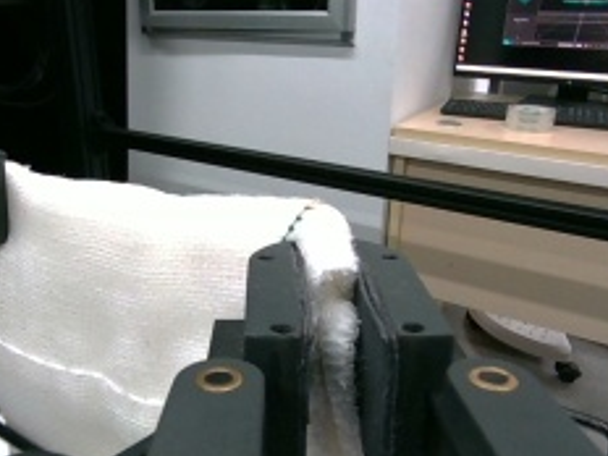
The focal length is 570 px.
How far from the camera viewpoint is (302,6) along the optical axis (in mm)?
1333

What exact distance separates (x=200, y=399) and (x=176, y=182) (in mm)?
1712

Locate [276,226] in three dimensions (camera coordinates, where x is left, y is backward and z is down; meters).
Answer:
(0.006, -0.117, 0.000)

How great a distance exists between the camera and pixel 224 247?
0.400ft

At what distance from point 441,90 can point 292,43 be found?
464mm

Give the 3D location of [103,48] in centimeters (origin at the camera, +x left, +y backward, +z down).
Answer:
(48.2, -135.7, -43.0)

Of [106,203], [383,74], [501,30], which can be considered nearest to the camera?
[106,203]

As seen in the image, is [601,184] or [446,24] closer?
[601,184]

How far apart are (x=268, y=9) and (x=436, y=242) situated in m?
0.692

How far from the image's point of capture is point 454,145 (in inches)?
49.72

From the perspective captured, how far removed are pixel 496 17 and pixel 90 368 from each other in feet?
5.266

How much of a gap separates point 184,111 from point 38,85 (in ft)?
1.278

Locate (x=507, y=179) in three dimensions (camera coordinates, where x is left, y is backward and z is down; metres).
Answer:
(-0.426, -1.229, -0.101)

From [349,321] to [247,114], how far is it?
4.796ft

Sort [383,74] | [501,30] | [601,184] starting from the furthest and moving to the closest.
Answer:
[501,30] → [383,74] → [601,184]

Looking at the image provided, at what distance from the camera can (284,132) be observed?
146.8cm

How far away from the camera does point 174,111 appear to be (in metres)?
1.641

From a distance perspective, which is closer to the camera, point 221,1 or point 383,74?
point 383,74

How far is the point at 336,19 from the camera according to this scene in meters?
1.298

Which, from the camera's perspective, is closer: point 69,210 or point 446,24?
point 69,210

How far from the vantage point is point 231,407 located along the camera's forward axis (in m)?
0.062

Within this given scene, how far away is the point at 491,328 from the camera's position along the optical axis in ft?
5.822

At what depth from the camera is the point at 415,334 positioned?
75mm
